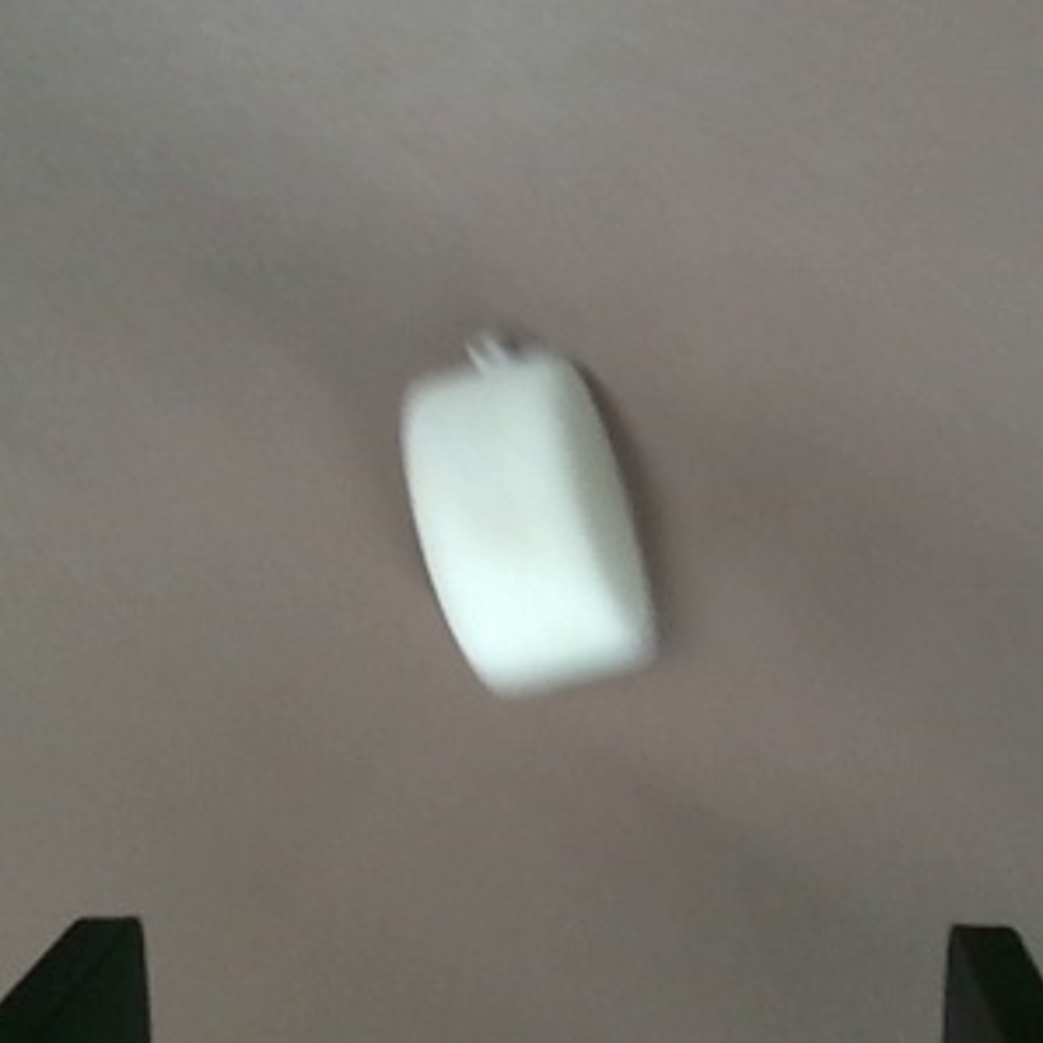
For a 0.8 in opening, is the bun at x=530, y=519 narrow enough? no
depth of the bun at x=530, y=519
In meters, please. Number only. 0.254
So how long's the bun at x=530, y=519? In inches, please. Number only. 2.9
